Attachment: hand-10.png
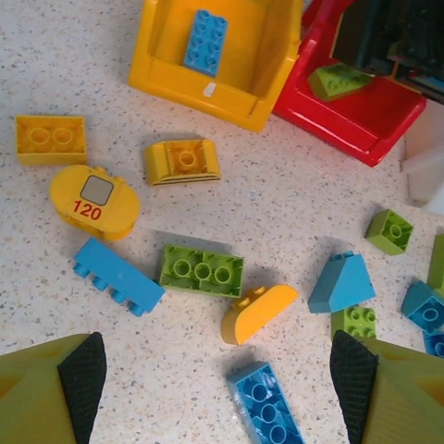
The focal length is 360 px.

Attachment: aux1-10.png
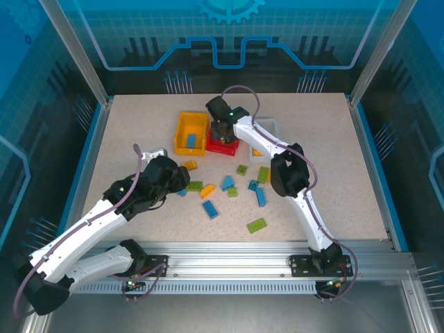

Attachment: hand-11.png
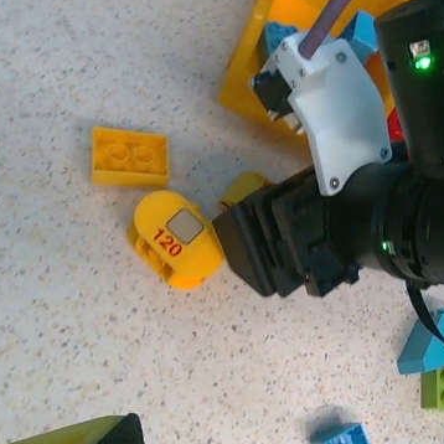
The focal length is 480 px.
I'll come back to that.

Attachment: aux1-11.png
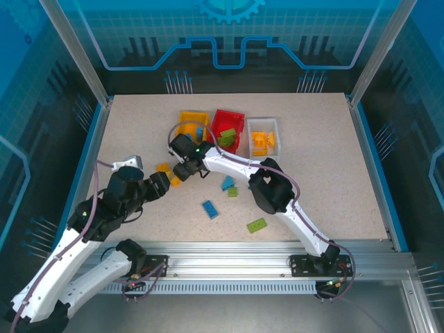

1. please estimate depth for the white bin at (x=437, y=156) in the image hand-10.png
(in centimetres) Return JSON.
{"answer_cm": 34.6}
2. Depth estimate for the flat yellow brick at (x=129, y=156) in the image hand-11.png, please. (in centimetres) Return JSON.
{"answer_cm": 31.5}
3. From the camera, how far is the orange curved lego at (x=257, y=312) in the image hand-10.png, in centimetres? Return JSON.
{"answer_cm": 26.8}
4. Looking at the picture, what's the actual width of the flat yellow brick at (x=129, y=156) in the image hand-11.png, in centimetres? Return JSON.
{"answer_cm": 4.8}
